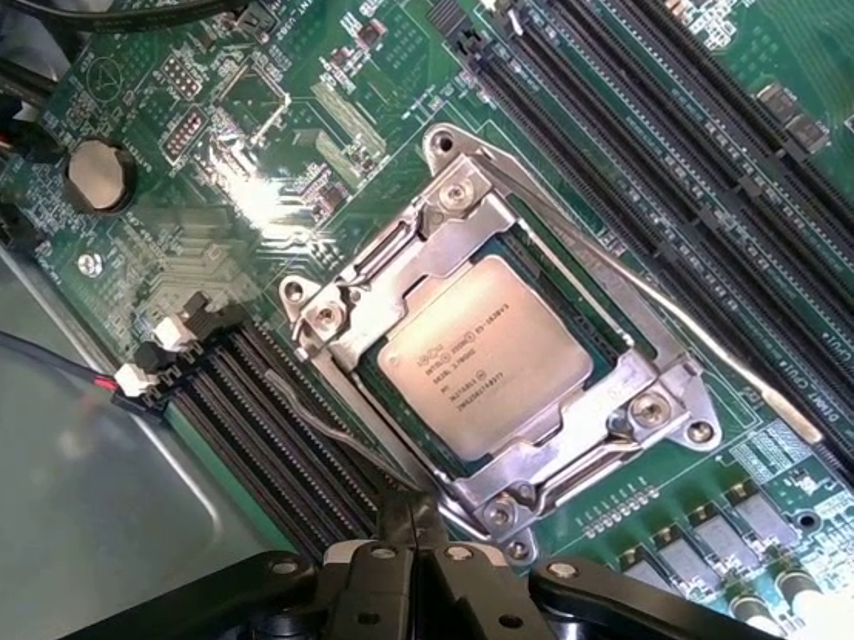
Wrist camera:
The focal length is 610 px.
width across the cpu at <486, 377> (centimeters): 4.3
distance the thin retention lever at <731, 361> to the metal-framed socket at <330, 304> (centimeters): 9.7
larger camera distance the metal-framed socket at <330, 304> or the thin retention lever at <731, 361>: metal-framed socket
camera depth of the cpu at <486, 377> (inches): 6.0
